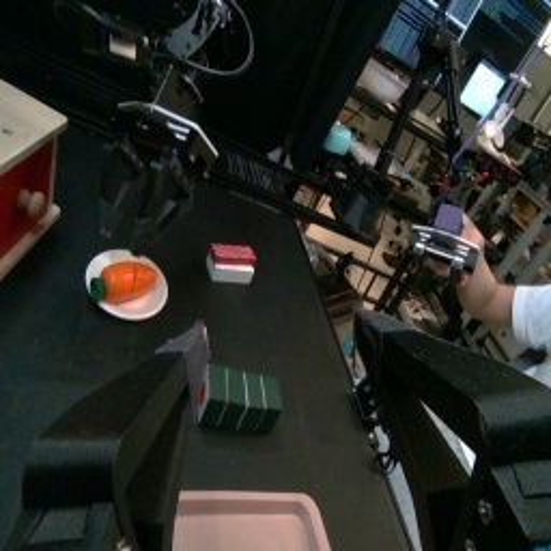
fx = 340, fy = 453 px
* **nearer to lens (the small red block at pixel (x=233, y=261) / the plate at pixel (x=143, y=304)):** The plate.
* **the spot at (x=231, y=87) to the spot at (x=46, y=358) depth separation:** 0.49m.
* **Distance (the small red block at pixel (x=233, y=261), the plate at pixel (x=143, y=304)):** 0.15m.
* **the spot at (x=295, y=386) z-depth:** 0.47m.
